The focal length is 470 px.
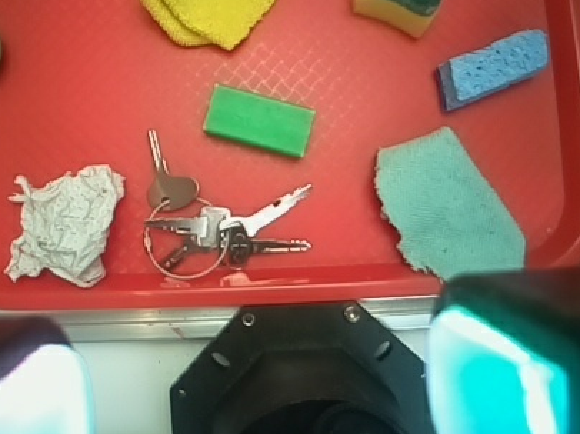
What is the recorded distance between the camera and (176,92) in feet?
0.915

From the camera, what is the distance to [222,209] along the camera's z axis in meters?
0.277

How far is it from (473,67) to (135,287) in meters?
0.235

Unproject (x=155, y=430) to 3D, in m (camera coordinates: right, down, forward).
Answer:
(-0.081, 0.129, 0.284)

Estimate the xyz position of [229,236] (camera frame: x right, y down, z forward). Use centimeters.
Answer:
(-3.5, 1.1, 27.6)

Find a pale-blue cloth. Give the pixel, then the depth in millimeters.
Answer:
(449, 206), 276 millimeters

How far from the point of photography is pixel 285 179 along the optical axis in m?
0.285

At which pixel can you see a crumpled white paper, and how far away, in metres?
(65,226), 0.260 metres

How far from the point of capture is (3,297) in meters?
0.259

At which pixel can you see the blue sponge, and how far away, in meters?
[495,67], 0.277 meters

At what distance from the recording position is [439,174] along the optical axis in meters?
0.275

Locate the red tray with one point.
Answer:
[257, 280]

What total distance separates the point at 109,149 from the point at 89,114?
0.081 feet

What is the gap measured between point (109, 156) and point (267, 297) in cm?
12.6

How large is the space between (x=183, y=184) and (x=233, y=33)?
97mm

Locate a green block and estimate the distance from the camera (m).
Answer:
(257,119), 0.273 m

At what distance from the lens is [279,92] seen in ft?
0.932

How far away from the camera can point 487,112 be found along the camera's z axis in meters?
0.294

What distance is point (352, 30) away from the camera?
288mm
